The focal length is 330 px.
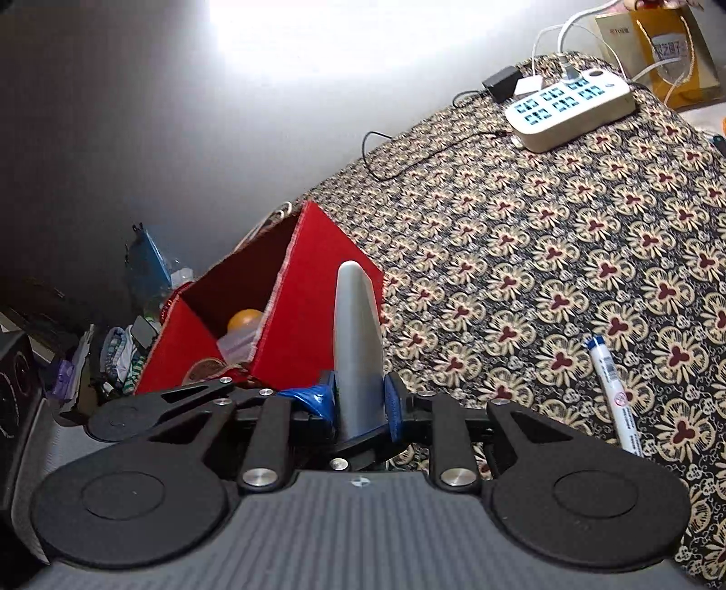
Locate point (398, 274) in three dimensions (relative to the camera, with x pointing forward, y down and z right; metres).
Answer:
(0.376, -0.024, 0.041)

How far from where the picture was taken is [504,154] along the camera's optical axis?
37.3 centimetres

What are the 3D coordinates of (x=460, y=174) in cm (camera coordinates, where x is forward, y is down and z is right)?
(40.9, -15.9, 12.8)

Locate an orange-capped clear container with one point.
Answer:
(242, 332)

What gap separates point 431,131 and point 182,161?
1.902 feet

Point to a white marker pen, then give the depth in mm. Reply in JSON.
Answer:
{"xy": [613, 390], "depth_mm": 156}

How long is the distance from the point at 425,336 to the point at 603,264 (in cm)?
16.9

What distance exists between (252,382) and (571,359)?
209mm

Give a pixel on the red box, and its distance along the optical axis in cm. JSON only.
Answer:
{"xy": [312, 299], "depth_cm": 24.6}

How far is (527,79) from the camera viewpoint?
0.391 meters

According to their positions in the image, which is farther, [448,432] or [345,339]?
[345,339]

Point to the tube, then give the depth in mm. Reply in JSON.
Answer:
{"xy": [359, 335], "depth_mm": 118}

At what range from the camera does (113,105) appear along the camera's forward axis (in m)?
0.562

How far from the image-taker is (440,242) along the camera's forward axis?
362mm

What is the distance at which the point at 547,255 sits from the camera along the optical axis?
26.0cm

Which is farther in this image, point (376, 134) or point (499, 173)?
point (376, 134)

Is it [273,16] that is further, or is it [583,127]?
[273,16]

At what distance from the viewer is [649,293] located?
0.178m

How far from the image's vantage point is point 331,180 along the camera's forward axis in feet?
2.257

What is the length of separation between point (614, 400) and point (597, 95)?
1.108 feet

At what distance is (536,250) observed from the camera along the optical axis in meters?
0.271
